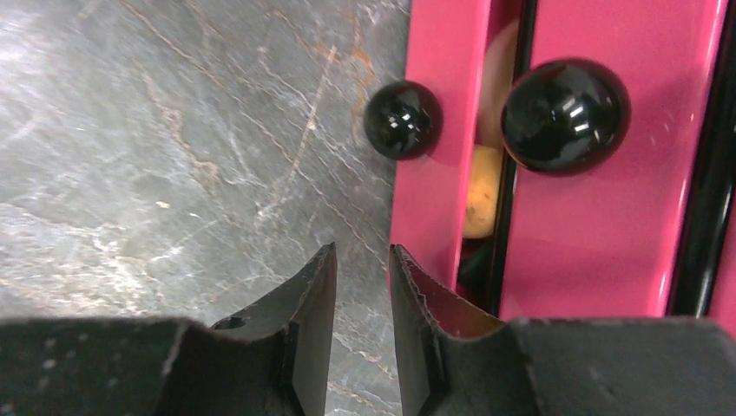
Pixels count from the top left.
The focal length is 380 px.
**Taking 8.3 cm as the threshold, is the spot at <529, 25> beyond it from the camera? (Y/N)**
Y

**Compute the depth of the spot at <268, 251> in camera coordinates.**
about 16.7 cm

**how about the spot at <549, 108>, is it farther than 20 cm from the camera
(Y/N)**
N

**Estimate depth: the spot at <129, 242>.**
about 14.4 cm

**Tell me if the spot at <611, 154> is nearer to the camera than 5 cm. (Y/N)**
N

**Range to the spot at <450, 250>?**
about 13.8 cm

